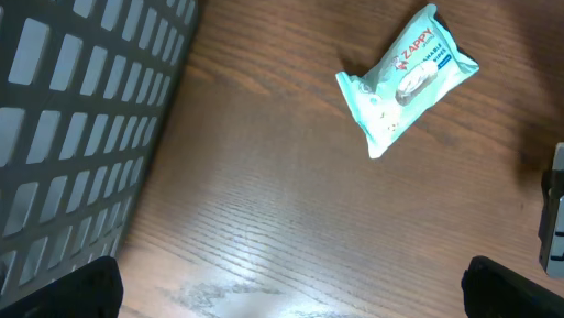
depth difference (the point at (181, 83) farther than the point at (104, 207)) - 6.9 cm
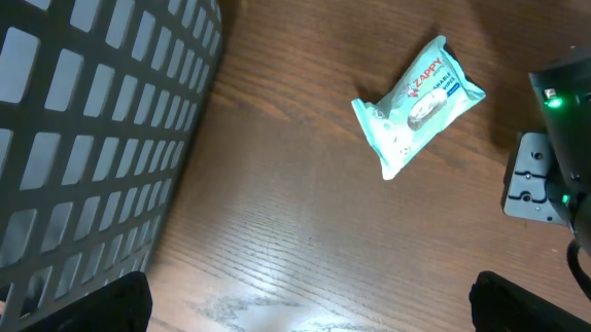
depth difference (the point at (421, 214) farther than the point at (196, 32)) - 7.4 cm
